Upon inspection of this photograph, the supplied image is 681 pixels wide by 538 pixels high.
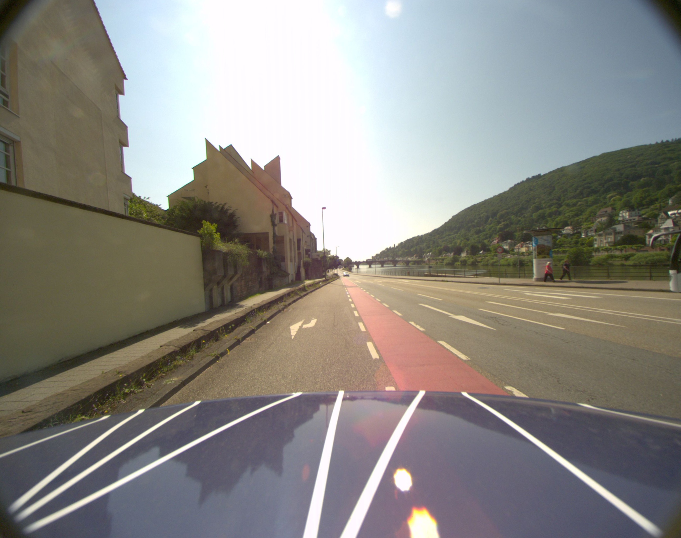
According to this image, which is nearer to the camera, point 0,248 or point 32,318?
point 0,248

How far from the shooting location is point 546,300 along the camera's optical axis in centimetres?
1137

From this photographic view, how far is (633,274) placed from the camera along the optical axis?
53.1 feet

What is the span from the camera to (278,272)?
970 inches

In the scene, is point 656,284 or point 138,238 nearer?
point 138,238

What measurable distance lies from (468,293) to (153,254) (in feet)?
52.5

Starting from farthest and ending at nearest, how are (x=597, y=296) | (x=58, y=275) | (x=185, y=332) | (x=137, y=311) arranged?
1. (x=597, y=296)
2. (x=185, y=332)
3. (x=137, y=311)
4. (x=58, y=275)

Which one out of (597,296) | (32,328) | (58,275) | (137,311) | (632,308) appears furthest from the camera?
(597,296)

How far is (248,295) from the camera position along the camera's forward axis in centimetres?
1504

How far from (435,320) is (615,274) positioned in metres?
19.0

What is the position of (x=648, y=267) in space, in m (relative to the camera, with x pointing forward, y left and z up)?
(15.50, -19.89, 0.28)

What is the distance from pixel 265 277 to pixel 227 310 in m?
9.95

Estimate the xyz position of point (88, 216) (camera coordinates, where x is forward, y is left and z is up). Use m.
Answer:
(4.66, 4.94, 1.07)

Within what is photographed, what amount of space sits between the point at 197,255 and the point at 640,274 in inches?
1029

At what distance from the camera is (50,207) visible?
4003mm

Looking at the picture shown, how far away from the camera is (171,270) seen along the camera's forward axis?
287 inches

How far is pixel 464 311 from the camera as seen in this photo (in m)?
9.26

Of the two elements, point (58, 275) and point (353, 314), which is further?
point (353, 314)

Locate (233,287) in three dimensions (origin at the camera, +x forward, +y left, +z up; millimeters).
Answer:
(12475, 5669, -843)

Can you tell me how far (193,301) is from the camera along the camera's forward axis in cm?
848

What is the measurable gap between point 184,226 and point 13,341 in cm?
2107

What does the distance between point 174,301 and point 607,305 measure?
53.2ft

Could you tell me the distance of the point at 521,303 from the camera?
35.4ft
